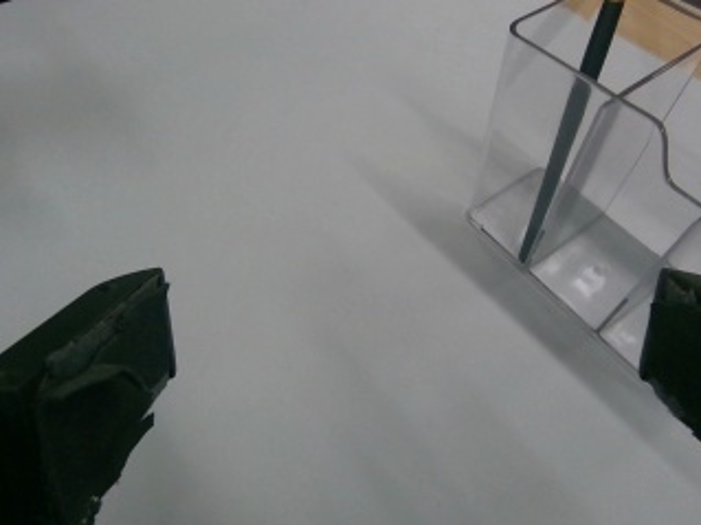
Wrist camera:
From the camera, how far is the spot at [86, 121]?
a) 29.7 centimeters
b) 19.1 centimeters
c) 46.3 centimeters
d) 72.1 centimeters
a) 29.7 centimeters
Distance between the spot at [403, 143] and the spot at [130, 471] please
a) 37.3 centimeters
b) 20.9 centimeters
b) 20.9 centimeters
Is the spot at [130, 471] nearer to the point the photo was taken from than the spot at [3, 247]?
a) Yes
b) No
a) Yes
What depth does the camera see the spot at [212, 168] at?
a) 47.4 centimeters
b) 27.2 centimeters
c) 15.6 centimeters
b) 27.2 centimeters
